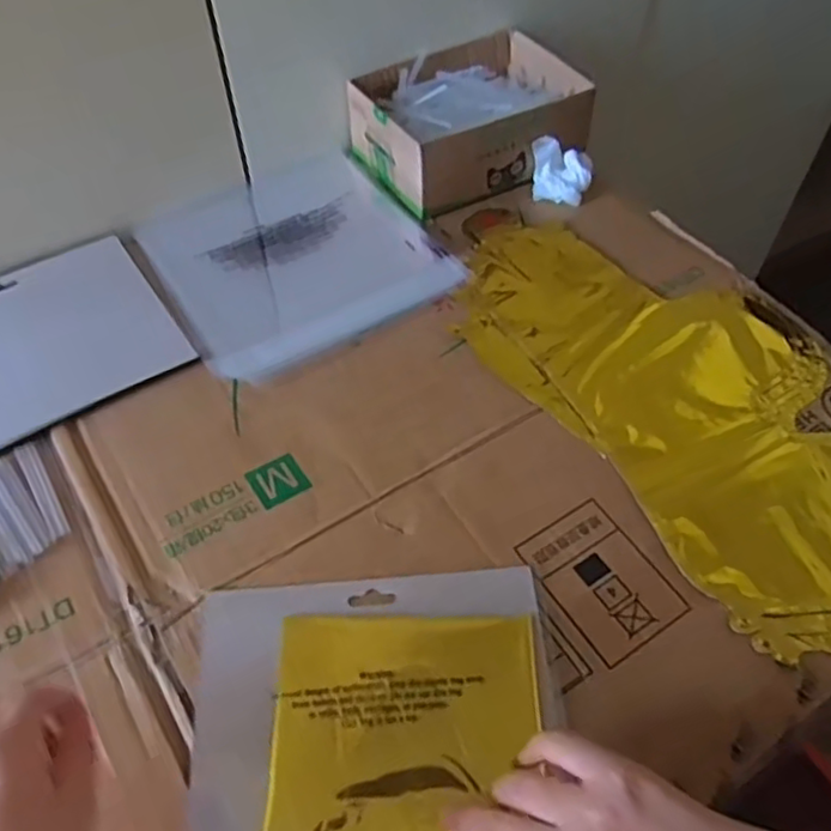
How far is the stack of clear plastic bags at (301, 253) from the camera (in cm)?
62.2
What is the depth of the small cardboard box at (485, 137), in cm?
68.0
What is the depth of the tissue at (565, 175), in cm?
65.1
